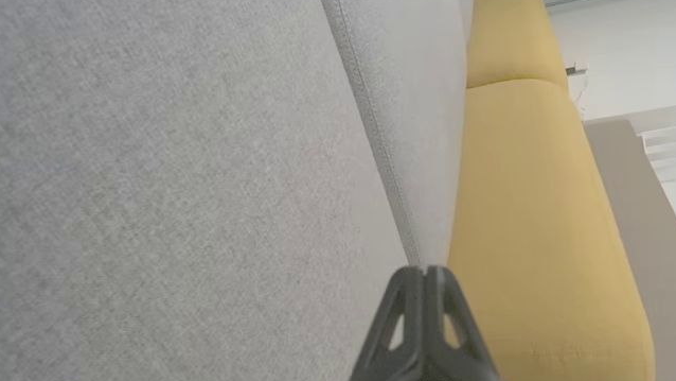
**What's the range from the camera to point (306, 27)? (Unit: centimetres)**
~37.1 cm.

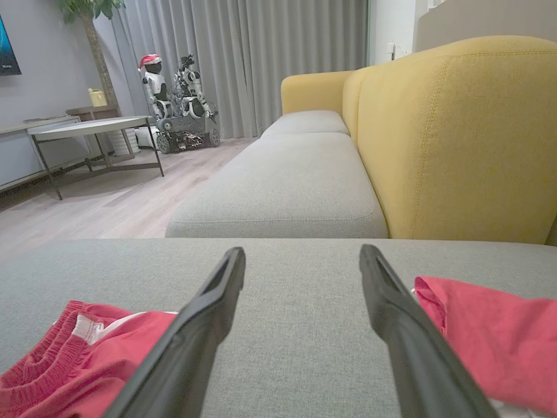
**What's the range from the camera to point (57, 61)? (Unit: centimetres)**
~280.8 cm.

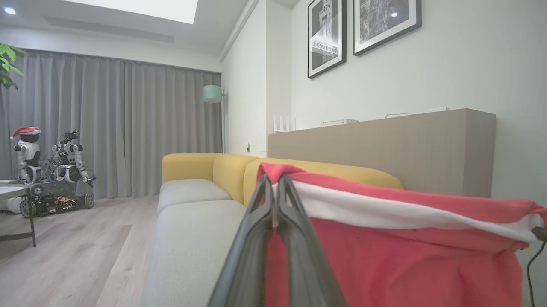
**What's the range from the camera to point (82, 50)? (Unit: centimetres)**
~281.7 cm.

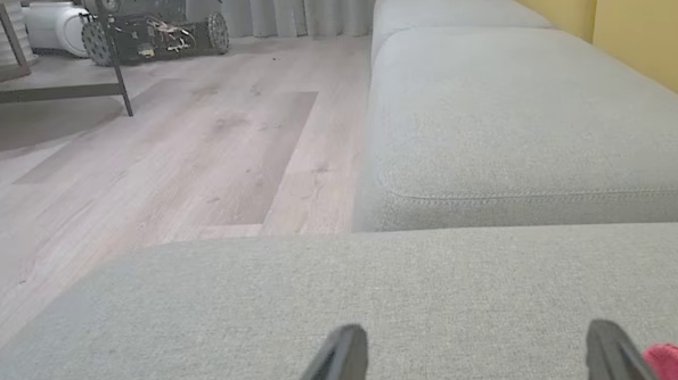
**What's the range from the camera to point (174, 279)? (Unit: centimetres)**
~44.9 cm.

